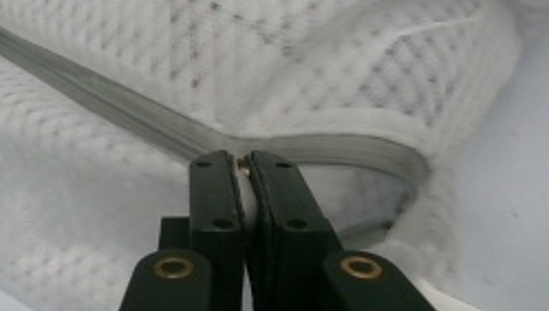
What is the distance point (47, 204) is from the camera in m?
0.139

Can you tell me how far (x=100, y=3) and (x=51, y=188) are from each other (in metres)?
0.061

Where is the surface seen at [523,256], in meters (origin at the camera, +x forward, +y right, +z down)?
(0.166, 0.078, 0.033)

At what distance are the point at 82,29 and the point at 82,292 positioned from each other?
0.083 m

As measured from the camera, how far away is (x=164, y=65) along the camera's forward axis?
133mm

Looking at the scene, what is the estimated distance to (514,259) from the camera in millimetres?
165

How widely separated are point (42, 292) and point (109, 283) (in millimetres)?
24

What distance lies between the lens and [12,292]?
14.7cm

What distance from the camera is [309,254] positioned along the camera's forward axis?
7.7cm

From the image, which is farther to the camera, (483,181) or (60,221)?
(483,181)

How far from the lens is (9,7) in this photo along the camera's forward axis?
157 mm

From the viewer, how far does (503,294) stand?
16.0 centimetres

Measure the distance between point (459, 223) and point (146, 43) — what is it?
0.382 ft

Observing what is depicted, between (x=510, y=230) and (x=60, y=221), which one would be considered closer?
(x=60, y=221)

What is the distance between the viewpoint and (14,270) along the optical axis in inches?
5.46

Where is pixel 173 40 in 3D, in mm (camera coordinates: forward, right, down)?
(134, -29, -32)

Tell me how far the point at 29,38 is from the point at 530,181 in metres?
0.179

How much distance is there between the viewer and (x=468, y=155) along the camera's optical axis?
0.180 meters

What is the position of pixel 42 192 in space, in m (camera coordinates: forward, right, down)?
(0.141, -0.072, 0.012)

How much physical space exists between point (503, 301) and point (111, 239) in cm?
12.2
